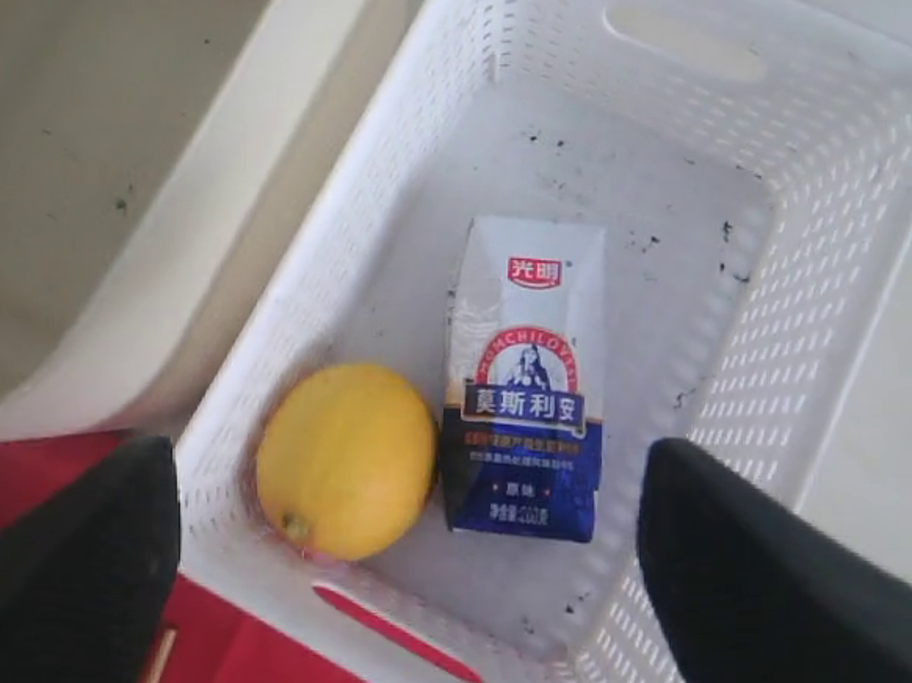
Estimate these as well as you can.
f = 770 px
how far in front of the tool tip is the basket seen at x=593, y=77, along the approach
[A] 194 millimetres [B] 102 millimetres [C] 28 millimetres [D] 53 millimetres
A
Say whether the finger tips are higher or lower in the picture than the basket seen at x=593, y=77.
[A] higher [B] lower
B
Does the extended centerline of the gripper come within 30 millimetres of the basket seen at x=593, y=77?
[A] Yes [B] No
B
